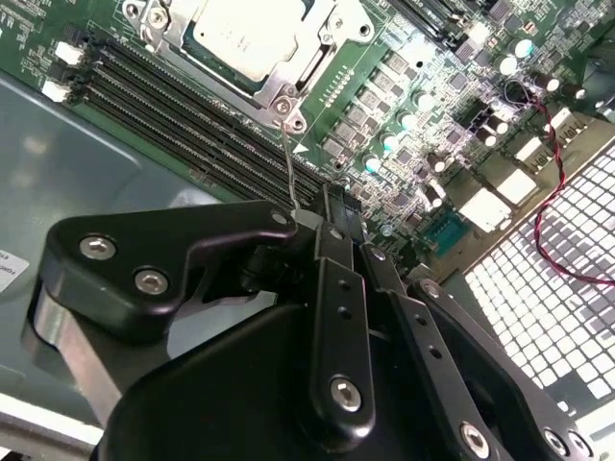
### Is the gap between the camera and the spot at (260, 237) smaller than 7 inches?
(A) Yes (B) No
(A)

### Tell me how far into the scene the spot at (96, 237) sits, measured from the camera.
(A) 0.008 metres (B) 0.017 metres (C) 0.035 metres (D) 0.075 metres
(D)

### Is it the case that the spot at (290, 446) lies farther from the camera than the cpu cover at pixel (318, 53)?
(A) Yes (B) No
(B)

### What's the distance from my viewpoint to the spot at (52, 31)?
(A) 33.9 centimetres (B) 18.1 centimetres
(B)

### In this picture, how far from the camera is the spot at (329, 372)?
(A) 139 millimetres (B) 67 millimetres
(B)

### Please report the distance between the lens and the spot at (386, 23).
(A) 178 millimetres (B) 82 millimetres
(A)

